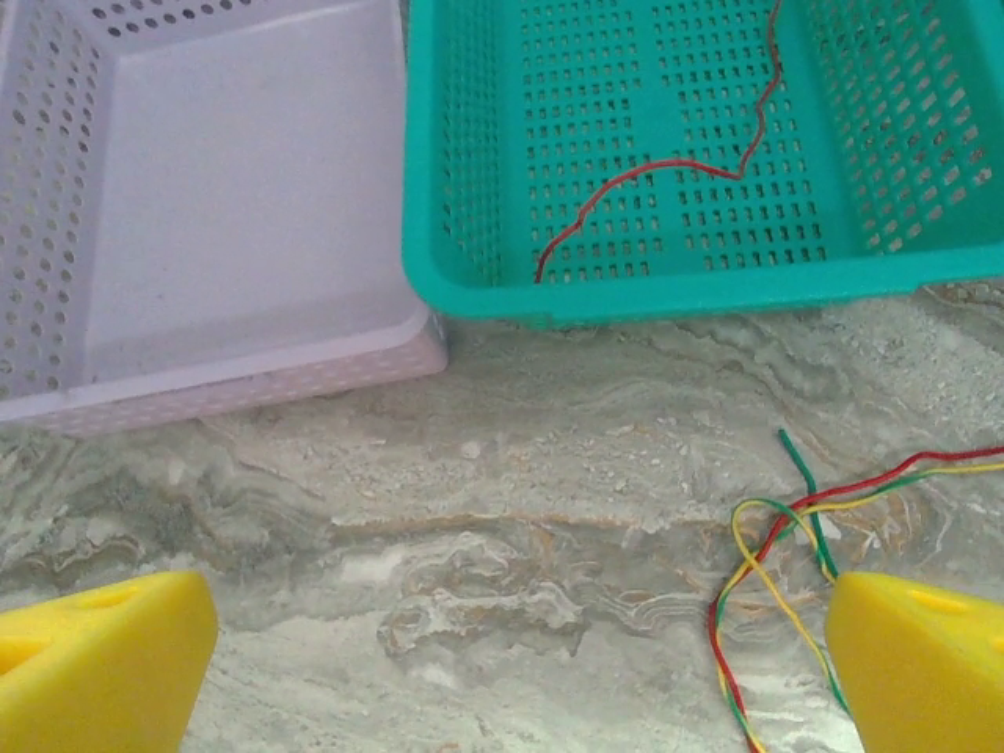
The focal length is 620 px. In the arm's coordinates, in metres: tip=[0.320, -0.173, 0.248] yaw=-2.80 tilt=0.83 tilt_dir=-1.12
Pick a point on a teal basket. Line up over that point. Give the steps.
Teal basket: at (869, 195)
Going straight down, the gripper lands at: (572, 618)
Error right in the picture ≈ 0.169 m
Error up in the picture ≈ 0.214 m
Picture right, in the arm's axes = (cos(yaw), sin(yaw)) = (cos(-2.80), sin(-2.80)) = (-0.942, -0.335)
Picture up, in the arm's axes = (-sin(yaw), cos(yaw)) = (0.335, -0.942)
Move = error right * picture right + error up * picture up = 0.169 * (-0.942, -0.335) + 0.214 * (0.335, -0.942) = (-0.088, -0.258) m
Target = tip + move = (0.320, -0.173) + (-0.088, -0.258) = (0.232, -0.431) m
Distance to move = sqrt((-0.088)^2 + (-0.258)^2) = 0.273 m
Already lined up (within 0.02 m)? 0.273 >= 0.02, so no
